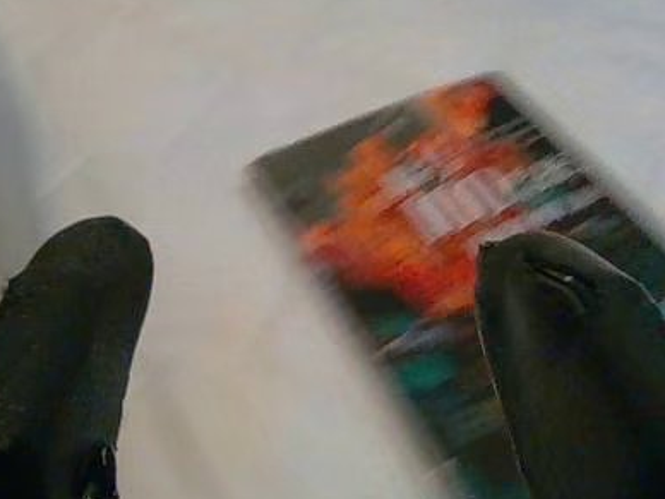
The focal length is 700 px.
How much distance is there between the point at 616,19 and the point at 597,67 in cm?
6.1

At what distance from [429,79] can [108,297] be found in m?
0.361

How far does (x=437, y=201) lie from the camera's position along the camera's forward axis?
331mm

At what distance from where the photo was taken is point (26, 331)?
2.72 inches

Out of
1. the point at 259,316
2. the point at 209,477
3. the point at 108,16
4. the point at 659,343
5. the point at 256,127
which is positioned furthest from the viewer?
the point at 108,16

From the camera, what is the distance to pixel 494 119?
36.4 centimetres

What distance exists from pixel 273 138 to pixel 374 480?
0.186 metres

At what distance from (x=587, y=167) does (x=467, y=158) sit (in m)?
0.056

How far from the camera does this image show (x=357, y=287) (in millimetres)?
301

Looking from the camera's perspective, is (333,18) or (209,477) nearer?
(209,477)

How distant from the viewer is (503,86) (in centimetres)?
37.7

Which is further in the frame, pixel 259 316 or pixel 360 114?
pixel 360 114

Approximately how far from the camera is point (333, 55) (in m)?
0.425

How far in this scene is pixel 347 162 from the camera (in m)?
0.343

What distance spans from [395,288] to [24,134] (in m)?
0.214

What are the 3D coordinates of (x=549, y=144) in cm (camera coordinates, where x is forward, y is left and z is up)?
(35.5, -10.5, 5.1)

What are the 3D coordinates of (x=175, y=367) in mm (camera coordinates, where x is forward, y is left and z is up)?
(277, 62, -47)

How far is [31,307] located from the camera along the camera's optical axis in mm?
73

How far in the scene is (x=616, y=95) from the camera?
0.419 metres

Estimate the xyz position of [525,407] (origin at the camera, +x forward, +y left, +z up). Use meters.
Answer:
(0.091, -0.023, -0.019)

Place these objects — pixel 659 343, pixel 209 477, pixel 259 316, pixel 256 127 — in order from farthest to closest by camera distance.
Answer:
pixel 256 127 > pixel 259 316 > pixel 209 477 > pixel 659 343

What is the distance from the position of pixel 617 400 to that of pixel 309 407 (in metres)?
0.209

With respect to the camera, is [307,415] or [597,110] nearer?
[307,415]
